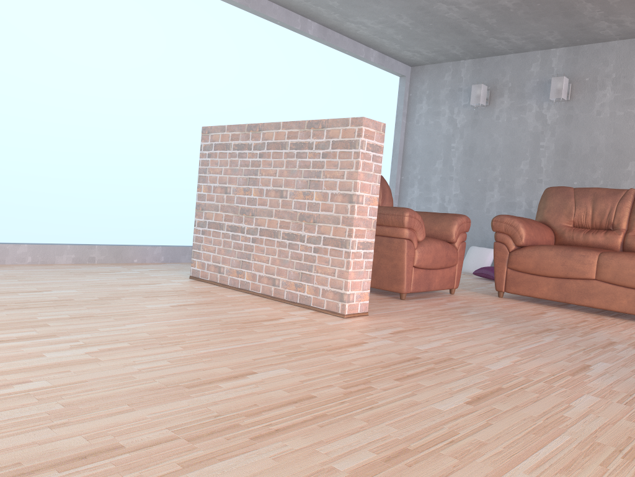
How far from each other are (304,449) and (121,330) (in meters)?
1.23

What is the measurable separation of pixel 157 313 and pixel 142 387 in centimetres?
104

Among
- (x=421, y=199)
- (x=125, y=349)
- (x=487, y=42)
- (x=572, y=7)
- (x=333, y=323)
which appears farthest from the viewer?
(x=421, y=199)

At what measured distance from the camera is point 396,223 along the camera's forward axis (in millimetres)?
3660

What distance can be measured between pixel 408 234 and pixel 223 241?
4.01 ft

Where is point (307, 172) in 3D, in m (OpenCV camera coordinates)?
(-0.05, -0.37, 3.11)

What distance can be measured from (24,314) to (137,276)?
137cm

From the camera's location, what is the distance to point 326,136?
3020 mm

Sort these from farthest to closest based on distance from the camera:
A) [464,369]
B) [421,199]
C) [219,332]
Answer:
1. [421,199]
2. [219,332]
3. [464,369]

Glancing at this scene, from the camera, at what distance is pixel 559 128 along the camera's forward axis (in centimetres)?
573

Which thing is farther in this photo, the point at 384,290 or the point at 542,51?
the point at 542,51

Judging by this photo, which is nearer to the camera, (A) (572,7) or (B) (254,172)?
(B) (254,172)

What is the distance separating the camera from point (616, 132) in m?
5.37

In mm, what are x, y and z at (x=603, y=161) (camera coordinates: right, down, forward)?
(2831, -758, 5441)

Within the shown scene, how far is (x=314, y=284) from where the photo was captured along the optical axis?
3.06m

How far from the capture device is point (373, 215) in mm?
3000

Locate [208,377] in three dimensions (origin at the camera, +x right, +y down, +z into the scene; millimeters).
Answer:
(-341, 436, 1724)

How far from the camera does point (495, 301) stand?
4.09m

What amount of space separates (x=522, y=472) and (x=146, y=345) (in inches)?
53.2

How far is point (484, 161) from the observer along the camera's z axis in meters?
6.28

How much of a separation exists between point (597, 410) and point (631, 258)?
2.34 m

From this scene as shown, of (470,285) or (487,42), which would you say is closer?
(470,285)

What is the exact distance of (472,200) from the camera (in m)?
6.37
